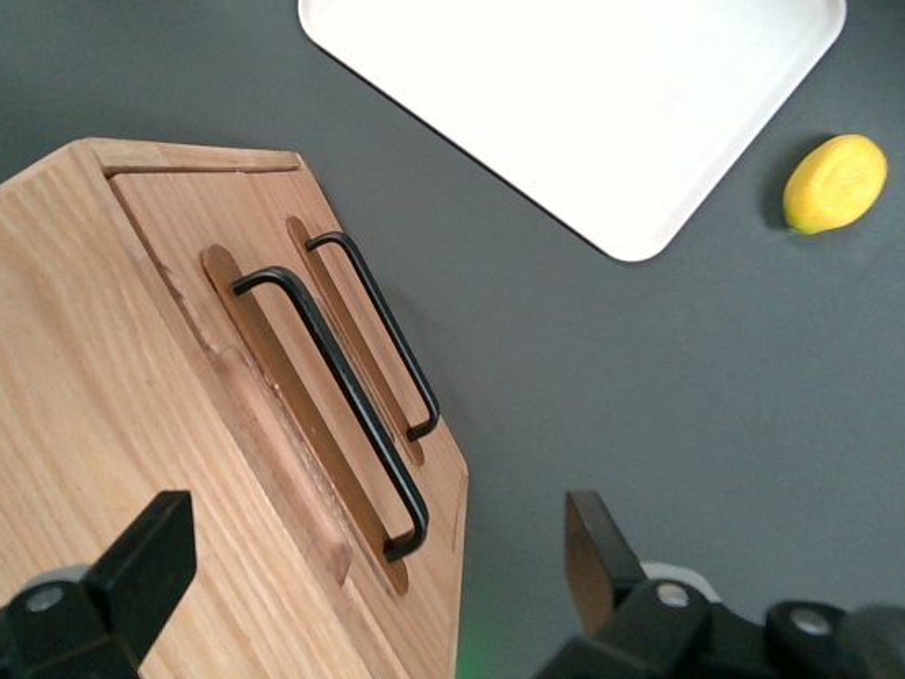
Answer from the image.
camera-to-lemon seen at (840, 177) distance ... 19.1 inches
required jaw opening for the lemon seen at (840, 177) ... 2.3 inches
real distance the thin dark bar handle seen at (399, 546) to the lemon seen at (840, 177) ... 17.1 inches
